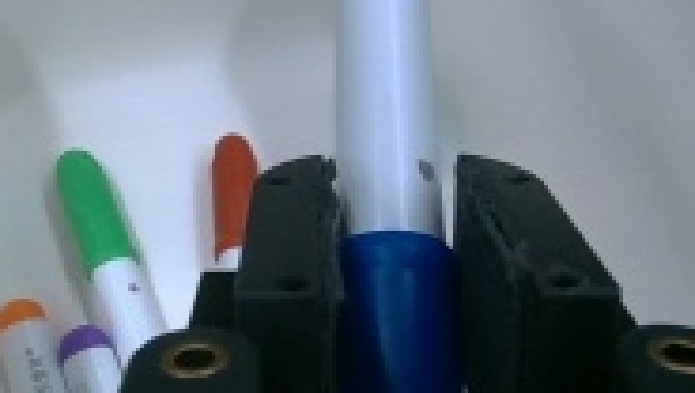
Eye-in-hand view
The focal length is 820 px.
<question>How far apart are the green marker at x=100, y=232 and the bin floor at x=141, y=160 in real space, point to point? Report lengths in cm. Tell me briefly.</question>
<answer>Approximately 4.2 centimetres.</answer>
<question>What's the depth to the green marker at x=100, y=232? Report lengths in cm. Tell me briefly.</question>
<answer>Estimated at 25.4 centimetres.</answer>
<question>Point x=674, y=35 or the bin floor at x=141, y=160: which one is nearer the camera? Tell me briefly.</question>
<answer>That's point x=674, y=35.</answer>
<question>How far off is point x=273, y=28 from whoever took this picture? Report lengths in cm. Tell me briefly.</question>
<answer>Depth: 30.8 centimetres.</answer>
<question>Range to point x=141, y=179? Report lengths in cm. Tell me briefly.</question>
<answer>The camera is 28.4 centimetres from point x=141, y=179.</answer>
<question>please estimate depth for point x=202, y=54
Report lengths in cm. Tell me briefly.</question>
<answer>Roughly 30.5 centimetres.</answer>
